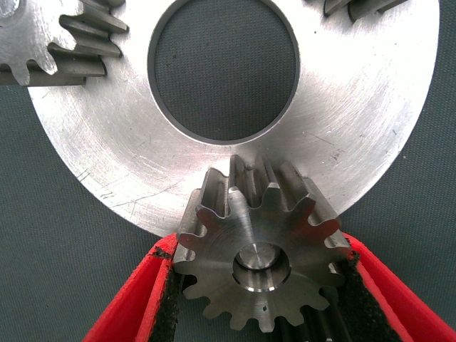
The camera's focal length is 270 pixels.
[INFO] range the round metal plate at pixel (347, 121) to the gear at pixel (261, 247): 2.1 inches.
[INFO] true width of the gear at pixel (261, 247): 1.7 inches.
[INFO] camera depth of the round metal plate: 3.8 inches.
